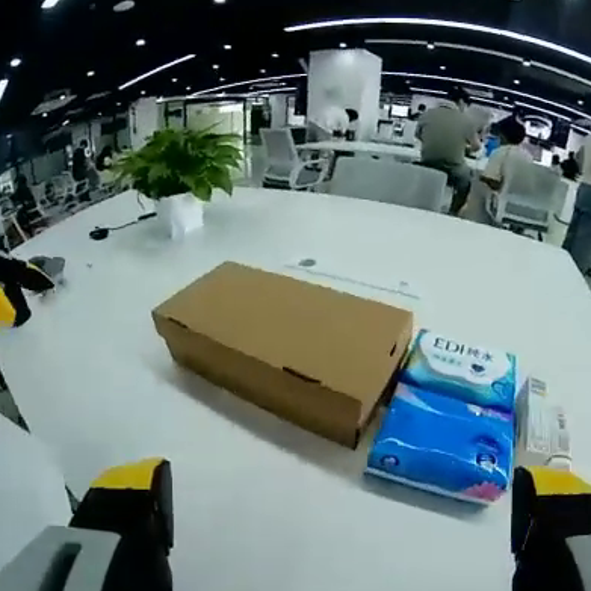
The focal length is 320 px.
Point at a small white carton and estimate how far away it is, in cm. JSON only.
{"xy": [543, 427], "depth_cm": 26.2}
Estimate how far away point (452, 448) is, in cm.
26.0
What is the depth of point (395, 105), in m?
4.424
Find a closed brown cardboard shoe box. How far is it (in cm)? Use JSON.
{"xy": [284, 343], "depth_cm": 33.2}
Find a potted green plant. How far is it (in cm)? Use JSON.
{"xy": [185, 162], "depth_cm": 71.8}
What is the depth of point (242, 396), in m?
0.380
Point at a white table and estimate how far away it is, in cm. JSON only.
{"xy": [216, 472], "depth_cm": 30.2}
